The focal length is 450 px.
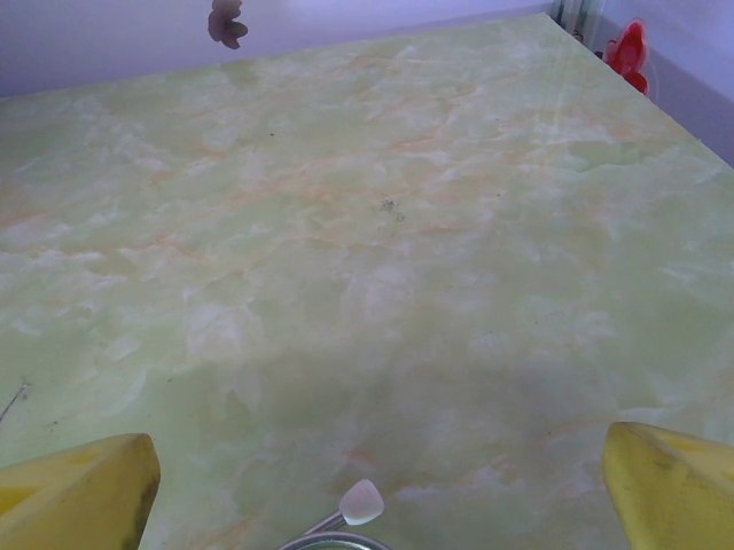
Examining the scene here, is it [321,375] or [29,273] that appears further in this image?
[29,273]

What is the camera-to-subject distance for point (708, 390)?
16.2cm

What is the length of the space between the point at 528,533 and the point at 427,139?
8.64 inches

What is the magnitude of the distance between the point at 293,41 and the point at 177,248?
259mm

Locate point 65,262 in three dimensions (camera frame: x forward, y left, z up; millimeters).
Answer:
(231, 159, 7)

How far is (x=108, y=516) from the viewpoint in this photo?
79 mm

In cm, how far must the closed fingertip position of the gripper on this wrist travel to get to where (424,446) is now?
7.0

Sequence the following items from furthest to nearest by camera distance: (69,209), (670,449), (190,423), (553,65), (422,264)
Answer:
(553,65) → (69,209) → (422,264) → (190,423) → (670,449)

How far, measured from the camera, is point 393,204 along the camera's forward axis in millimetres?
242

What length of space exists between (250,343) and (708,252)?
0.693ft

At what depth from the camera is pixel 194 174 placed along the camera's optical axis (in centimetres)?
27.3

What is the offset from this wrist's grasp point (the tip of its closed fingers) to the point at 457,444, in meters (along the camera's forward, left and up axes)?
(0.063, -0.029, -0.023)

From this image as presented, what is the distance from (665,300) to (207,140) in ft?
0.914

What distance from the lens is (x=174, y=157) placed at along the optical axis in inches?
11.34

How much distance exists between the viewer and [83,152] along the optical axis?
0.299m

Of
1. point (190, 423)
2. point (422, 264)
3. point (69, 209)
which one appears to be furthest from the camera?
point (69, 209)

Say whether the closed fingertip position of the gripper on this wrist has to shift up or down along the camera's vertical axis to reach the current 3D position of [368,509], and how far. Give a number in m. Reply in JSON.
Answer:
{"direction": "down", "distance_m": 0.037}

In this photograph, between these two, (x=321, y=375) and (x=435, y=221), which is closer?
(x=321, y=375)

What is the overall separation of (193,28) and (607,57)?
0.371 m

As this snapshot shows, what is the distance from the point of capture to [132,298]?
8.32 inches

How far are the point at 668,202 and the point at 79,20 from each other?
1.441ft

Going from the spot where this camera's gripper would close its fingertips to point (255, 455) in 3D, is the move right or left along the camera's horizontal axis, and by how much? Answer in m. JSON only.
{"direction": "left", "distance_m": 0.043}

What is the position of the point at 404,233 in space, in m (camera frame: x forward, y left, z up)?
(0.227, -0.017, 0.022)

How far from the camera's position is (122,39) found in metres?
0.369

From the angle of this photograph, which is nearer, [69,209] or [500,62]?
[69,209]

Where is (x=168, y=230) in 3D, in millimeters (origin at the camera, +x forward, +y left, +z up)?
(241, 110, 24)

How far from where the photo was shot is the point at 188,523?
146 mm
